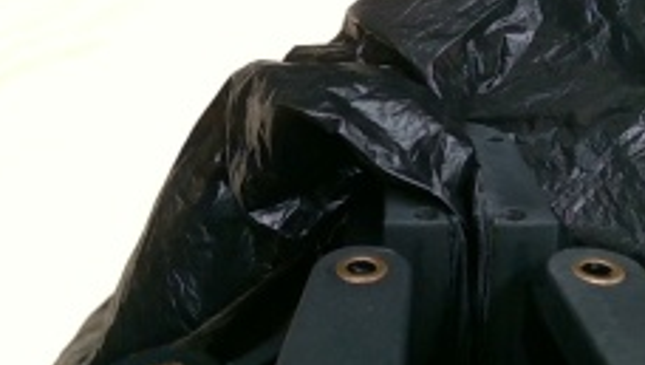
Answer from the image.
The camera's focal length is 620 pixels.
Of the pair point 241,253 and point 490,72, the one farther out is point 490,72.
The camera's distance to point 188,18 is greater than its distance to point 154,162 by 5 cm.
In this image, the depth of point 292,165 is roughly 10 cm.
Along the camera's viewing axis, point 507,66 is 13 cm out.
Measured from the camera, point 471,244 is 8 cm away.
